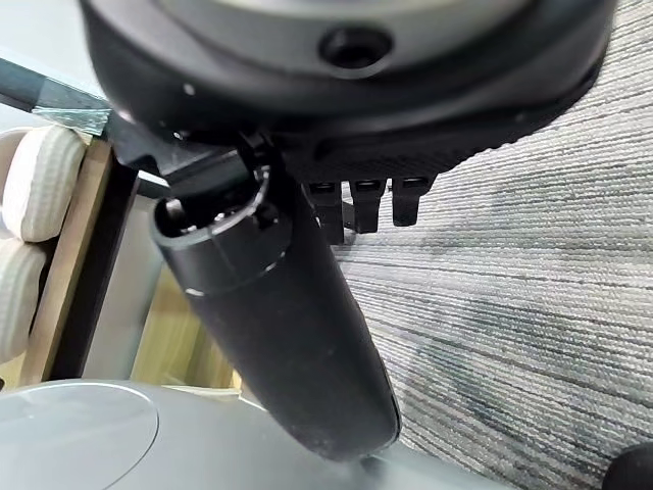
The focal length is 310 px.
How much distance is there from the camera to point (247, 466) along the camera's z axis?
0.309 ft

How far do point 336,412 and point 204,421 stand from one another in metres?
0.063

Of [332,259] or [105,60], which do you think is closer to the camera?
[105,60]

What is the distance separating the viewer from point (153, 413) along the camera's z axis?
0.111 metres

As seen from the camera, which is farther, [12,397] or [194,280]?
[12,397]

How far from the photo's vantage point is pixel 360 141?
2.14 inches

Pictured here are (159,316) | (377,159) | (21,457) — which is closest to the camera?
(377,159)

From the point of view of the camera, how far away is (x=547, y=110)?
50 millimetres

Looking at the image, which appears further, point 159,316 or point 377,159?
point 159,316

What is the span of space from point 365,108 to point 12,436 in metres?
0.138

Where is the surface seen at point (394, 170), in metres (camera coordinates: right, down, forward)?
(0.016, -0.019, 0.069)

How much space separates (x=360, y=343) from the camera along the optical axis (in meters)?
0.074

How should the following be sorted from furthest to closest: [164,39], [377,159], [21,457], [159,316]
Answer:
[159,316] → [21,457] → [377,159] → [164,39]

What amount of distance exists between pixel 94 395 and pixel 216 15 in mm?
134

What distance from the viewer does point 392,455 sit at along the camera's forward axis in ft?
0.348

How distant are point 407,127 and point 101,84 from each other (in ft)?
0.164

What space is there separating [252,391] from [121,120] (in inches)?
2.51

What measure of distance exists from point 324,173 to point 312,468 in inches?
3.44

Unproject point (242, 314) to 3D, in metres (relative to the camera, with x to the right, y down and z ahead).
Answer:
(-0.016, 0.011, 0.059)

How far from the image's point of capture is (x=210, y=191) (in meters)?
0.060

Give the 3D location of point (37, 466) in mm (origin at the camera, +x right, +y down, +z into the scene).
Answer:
(-83, 60, 87)

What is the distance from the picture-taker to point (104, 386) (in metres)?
0.122

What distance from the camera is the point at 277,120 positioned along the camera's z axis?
0.049 metres
